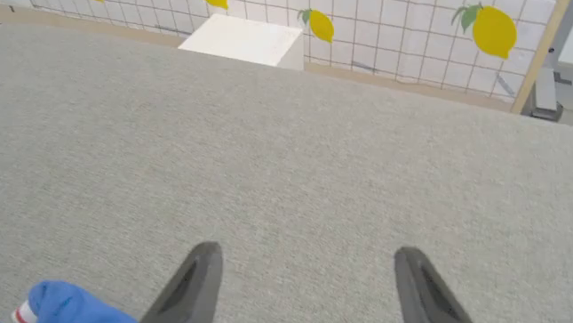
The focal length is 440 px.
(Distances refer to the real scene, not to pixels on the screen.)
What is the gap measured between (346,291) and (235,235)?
0.281 feet

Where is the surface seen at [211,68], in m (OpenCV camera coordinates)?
(-0.077, -0.095, 0.473)

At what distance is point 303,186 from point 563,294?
0.609 ft

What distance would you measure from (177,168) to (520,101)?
2.575 ft

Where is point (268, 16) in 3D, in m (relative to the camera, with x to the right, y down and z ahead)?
(-0.037, -0.313, 1.004)

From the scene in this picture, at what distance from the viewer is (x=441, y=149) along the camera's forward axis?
1.208 feet

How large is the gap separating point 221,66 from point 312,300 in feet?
0.975

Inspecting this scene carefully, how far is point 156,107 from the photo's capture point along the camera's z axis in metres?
0.418

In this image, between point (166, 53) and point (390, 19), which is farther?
point (390, 19)

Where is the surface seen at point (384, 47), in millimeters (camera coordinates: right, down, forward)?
(204, -233, 943)

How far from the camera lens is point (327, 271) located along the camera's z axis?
0.909ft

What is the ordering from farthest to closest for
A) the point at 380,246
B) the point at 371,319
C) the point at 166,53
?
the point at 166,53
the point at 380,246
the point at 371,319

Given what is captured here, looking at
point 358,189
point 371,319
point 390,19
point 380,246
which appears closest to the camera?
point 371,319

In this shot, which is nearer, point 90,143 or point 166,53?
point 90,143

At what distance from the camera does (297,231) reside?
301mm

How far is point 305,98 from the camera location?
428 mm

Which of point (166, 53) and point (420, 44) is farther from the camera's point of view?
point (420, 44)

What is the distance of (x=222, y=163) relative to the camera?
35.6 cm

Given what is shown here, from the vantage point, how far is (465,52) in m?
0.881

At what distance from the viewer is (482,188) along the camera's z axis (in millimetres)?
331

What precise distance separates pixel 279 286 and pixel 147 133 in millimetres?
192

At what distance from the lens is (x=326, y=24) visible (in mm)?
962

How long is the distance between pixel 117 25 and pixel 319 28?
567mm
